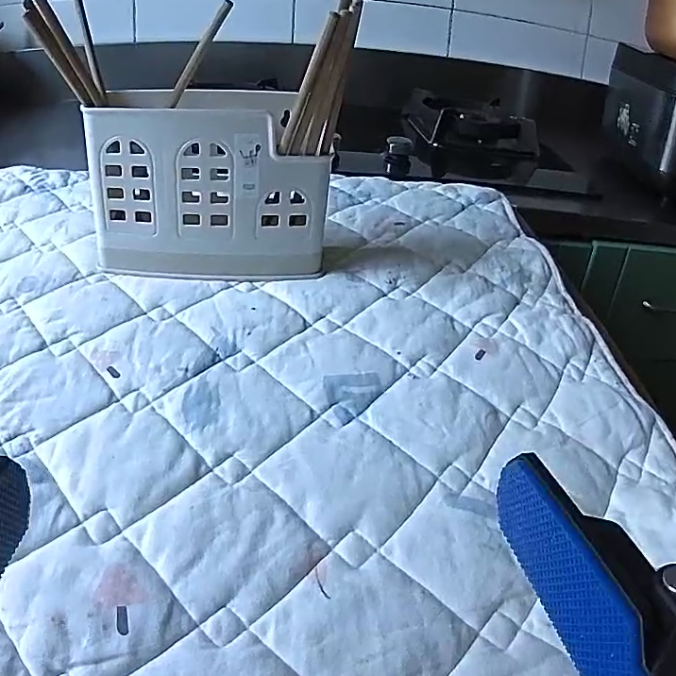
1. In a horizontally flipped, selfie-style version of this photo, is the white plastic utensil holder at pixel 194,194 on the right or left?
right
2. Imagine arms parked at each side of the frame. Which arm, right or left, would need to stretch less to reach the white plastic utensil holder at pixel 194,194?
left
